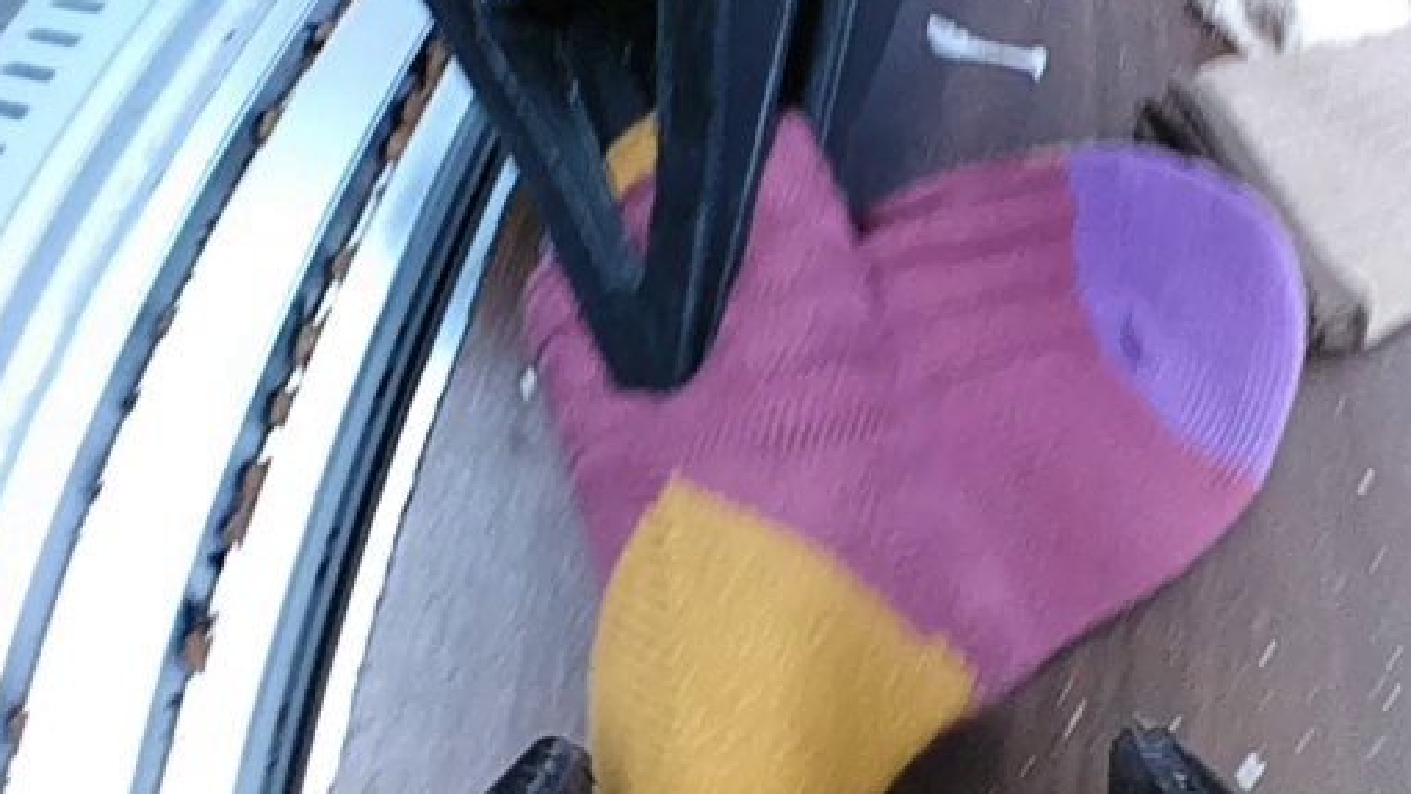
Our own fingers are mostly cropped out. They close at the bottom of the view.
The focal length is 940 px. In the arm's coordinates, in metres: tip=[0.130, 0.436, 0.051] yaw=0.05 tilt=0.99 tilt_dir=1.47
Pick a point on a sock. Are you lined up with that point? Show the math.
Sock: pixel (972, 421)
Going straight down, the gripper lands at: (854, 790)
Error right in the picture ≈ 0.026 m
Error up in the picture ≈ 0.057 m
Picture right, in the arm's axes = (cos(yaw), sin(yaw)) = (cos(0.05), sin(0.05)) = (0.999, 0.050)
Picture up, in the arm's axes = (-sin(yaw), cos(yaw)) = (-0.050, 0.999)
Move = error right × picture right + error up × picture up = 0.026 × (0.999, 0.050) + 0.057 × (-0.050, 0.999) = (0.023, 0.058) m
New position = tip + move = (0.130, 0.436) + (0.023, 0.058) = (0.153, 0.494) m
Distance to move = √(0.023² + 0.058²) = 0.062 m
Lined up (within 0.02 m)? 0.062 ≥ 0.02, so no
